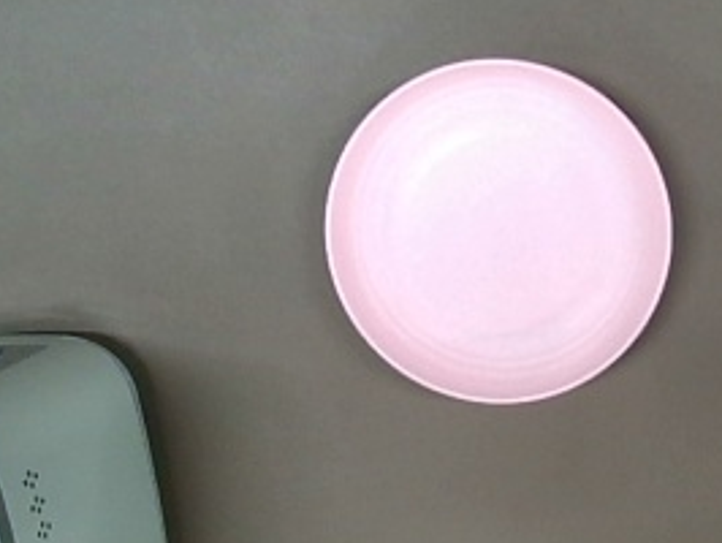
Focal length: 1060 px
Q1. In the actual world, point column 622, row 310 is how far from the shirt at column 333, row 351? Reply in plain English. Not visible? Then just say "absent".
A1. absent

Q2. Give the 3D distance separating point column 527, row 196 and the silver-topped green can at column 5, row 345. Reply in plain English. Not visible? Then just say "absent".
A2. absent

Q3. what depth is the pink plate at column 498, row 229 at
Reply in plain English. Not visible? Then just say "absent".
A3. It's roughly 24.3 in from the lens.

